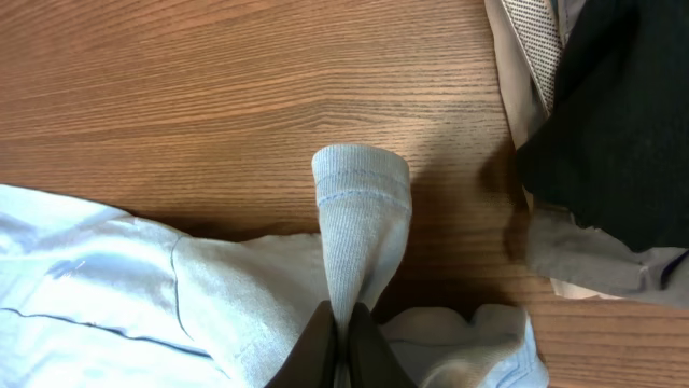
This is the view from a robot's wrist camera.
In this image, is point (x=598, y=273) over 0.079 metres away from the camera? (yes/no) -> yes
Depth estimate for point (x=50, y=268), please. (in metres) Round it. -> 0.40 metres
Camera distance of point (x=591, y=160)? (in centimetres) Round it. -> 12 centimetres
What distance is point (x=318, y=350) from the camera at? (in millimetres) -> 65 millimetres
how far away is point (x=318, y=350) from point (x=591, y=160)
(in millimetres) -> 118 millimetres
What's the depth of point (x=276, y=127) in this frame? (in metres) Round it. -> 0.30 metres
